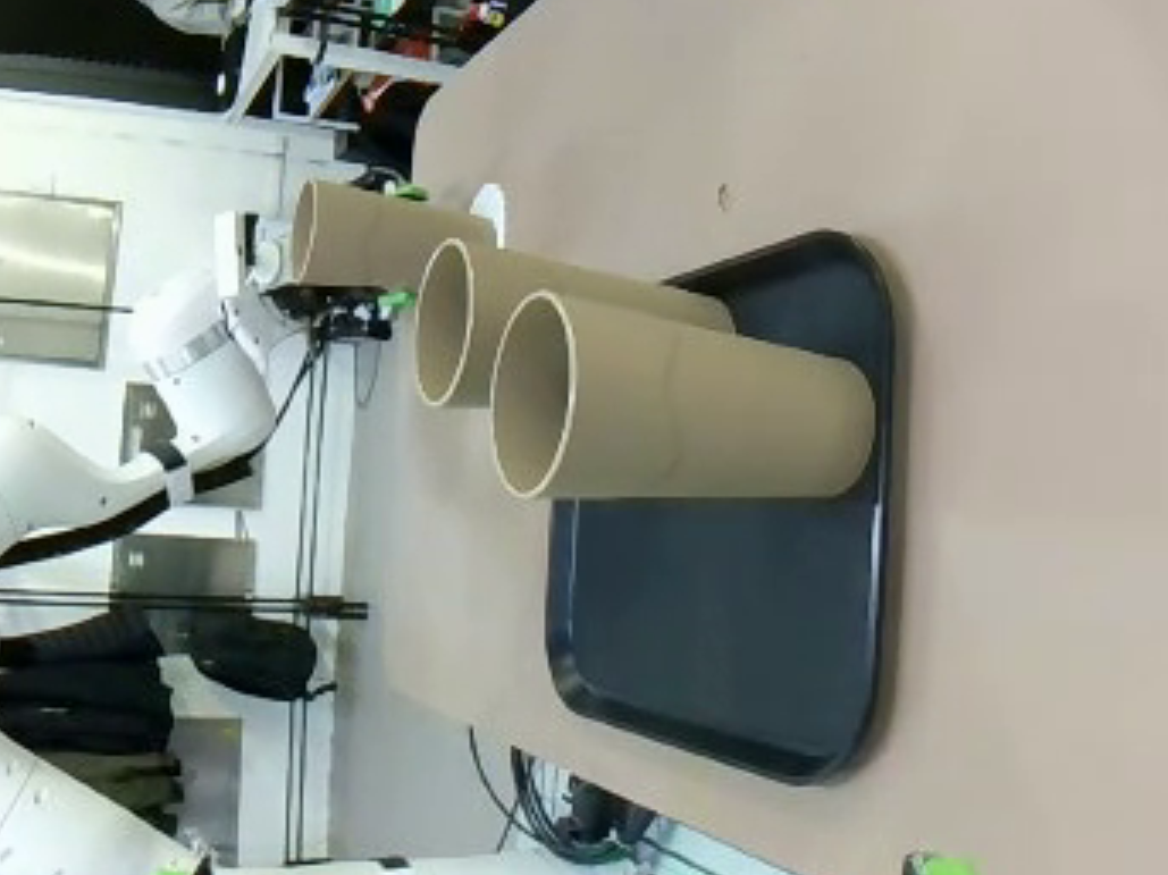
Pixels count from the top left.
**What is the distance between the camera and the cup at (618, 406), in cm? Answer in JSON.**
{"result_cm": 47.9}

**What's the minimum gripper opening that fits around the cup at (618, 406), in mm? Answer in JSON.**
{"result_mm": 73}

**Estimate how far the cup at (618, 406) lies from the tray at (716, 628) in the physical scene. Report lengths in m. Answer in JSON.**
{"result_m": 0.215}

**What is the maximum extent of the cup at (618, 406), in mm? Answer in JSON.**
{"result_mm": 171}

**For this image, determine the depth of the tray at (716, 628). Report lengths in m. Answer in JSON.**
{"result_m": 0.658}

